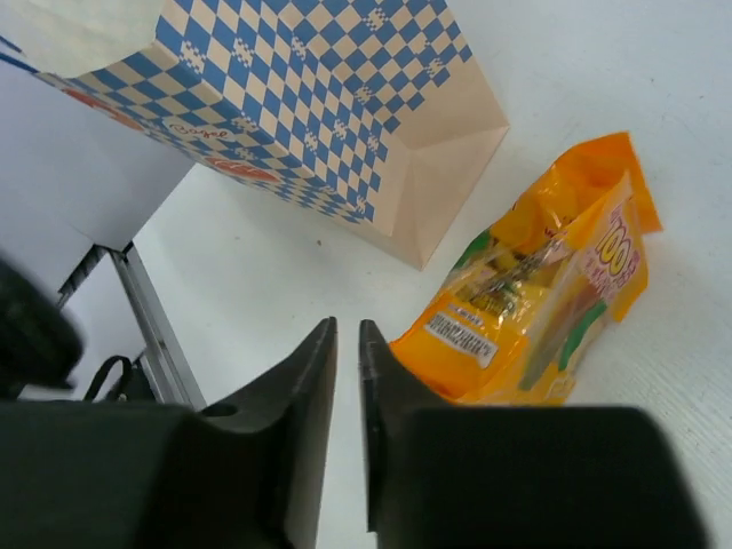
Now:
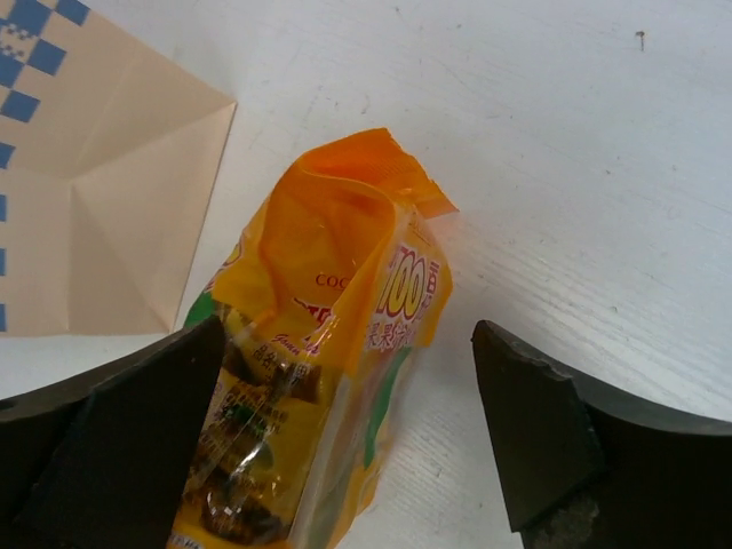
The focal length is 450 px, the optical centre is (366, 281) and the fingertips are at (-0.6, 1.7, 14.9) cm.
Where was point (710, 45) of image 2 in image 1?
out of view
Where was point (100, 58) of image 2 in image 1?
[461, 81]
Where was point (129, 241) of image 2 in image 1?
[424, 199]
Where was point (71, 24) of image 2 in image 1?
[460, 61]
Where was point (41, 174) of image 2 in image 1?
[404, 141]
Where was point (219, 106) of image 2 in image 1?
[500, 126]
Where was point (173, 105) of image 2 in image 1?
[478, 118]
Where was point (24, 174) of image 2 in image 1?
[396, 140]
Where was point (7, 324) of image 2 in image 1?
[373, 218]
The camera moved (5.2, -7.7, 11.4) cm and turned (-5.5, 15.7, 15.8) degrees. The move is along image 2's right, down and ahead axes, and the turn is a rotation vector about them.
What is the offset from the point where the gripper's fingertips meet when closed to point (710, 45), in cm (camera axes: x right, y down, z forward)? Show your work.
In image 1: out of view, so can't triangulate
Estimated depth ~ 20.2 cm
Right of the camera ~ 15.7 cm
Down from the camera ~ -10.7 cm
Offset = (right, down, depth) - fingertips = (15.7, -10.7, 20.2) - (-0.6, 1.7, 14.9) = (16.3, -12.4, 5.3) cm
If I closed now, would that point be between the fingertips? no
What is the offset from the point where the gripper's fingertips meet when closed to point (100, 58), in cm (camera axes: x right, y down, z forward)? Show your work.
In image 1: (461, 81)
Lens distortion: small
Without the rotation = (461, 81) rotated by (5.5, -15.7, -15.8) degrees = (273, 26)
Disparity in x = 273 - 100 = 173 px
Pixels from centre = 273 - 366 = -93 px
Depth = (focal length * move right - pixels from centre * move ahead) / disparity = (450 * 5.2 - (-93) * 11.4) / 173 = (2340 - (-1060.2)) / 173 = 3400.2 / 173 = 19.7 cm
Right of the camera ~ -11.9 cm
Down from the camera ~ -9.9 cm
Offset = (right, down, depth) - fingertips = (-11.9, -9.9, 19.7) - (-0.6, 1.7, 14.9) = (-11.3, -11.6, 4.8) cm
If I closed now, would that point be between the fingertips? no
